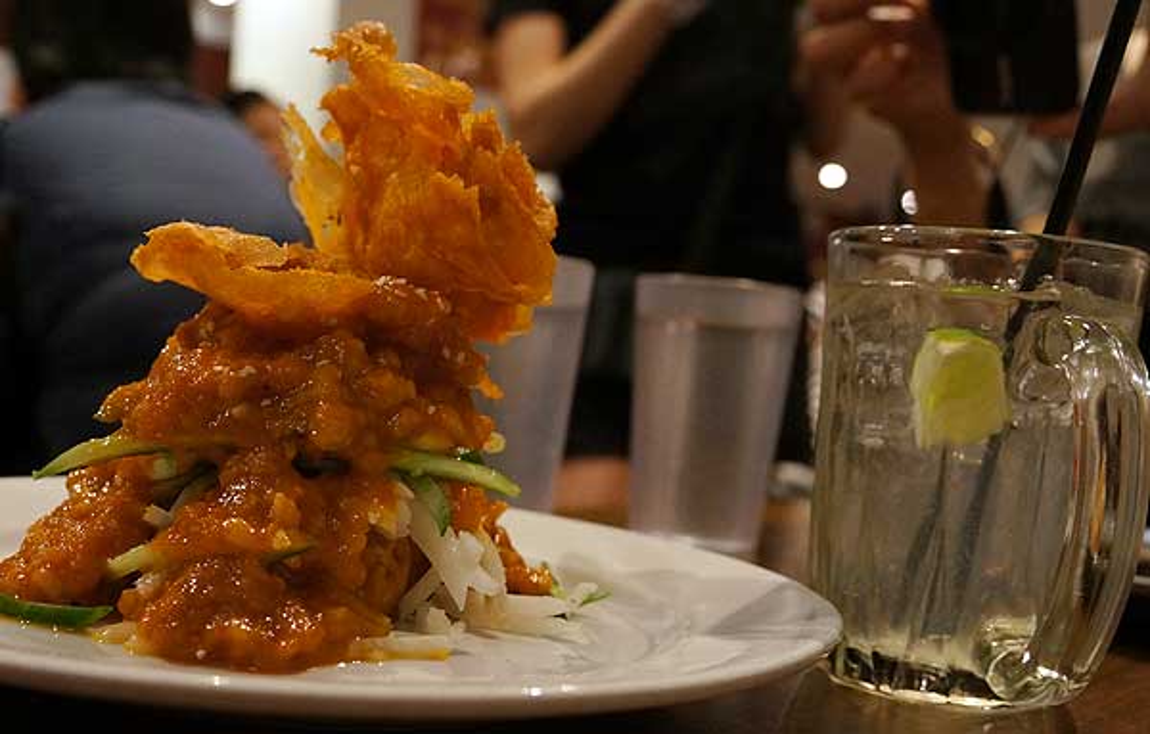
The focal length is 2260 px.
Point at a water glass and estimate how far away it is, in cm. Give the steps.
Position in the image: (708, 405)
Opposite edges: (694, 543), (719, 278)
Apparent span = √((719 - 694)² + (543 - 278)²) = 266 px
Real span ≈ 11.6 cm
Distance = focal length × real span / apparent span = 2260 × 11.6 / 266 = 98.6 cm
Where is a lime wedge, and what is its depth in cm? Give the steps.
Position in the image: (957, 389)
Opposite edges: (955, 445), (961, 330)
Apparent span = √((961 - 955)² + (445 - 330)²) = 115 px
Real span ≈ 3.5 cm
Distance = focal length × real span / apparent span = 2260 × 3.5 / 115 = 68.8 cm
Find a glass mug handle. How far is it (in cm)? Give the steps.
Position in the image: (1091, 508)
Opposite edges: (1045, 696), (1114, 328)
Apparent span = √((1114 - 1045)² + (696 - 328)²) = 374 px
Real span ≈ 11.5 cm
Distance = focal length × real span / apparent span = 2260 × 11.5 / 374 = 69.5 cm
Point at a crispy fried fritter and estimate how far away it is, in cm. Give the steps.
Position in the image: (426, 188)
Opposite edges: (322, 50), (529, 315)
Apparent span = √((529 - 322)² + (315 - 50)²) = 336 px
Real span ≈ 10.8 cm
Distance = focal length × real span / apparent span = 2260 × 10.8 / 336 = 72.6 cm
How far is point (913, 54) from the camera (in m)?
1.41
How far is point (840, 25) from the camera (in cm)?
138.2
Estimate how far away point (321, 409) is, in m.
0.67
